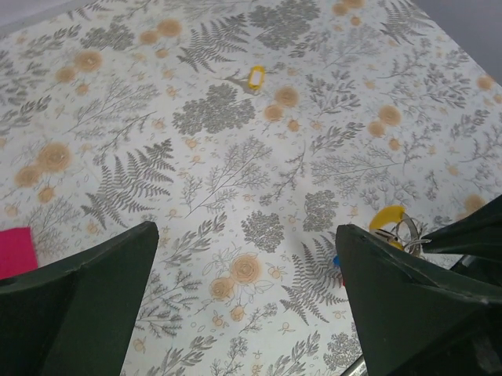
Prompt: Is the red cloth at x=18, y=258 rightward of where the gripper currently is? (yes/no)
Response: No

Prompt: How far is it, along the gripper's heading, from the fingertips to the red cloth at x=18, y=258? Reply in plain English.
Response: Along the tool axis, the red cloth at x=18, y=258 sits beyond the tool tip by 9.3 centimeters.

